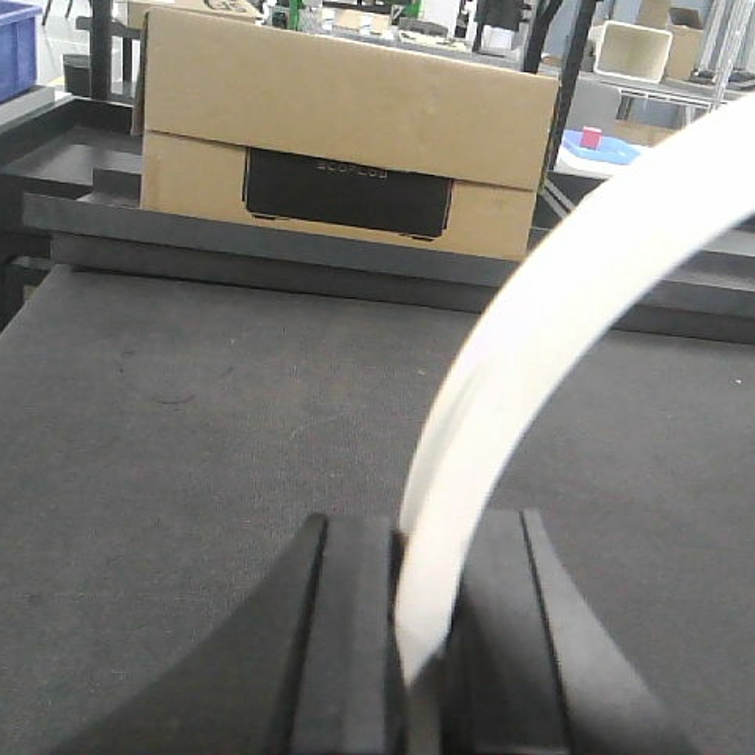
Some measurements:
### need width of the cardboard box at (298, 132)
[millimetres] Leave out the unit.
211

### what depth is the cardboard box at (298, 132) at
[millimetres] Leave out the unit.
872

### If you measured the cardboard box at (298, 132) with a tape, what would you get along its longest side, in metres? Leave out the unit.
0.450

